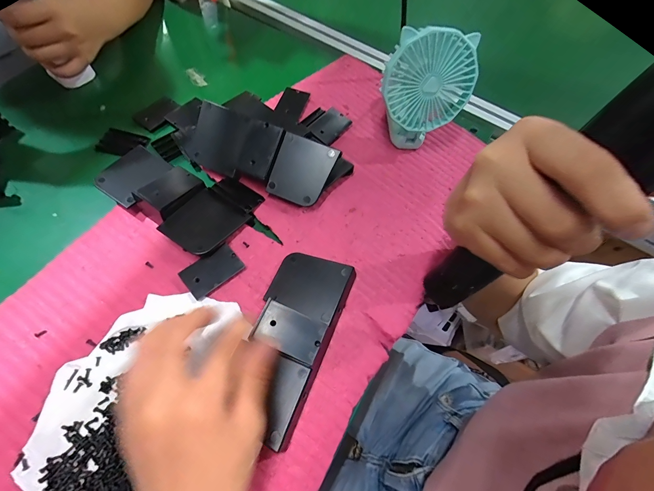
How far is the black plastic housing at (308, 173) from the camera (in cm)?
33.2
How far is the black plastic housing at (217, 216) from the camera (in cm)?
32.3
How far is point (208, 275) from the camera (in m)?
0.300
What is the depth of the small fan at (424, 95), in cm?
35.2
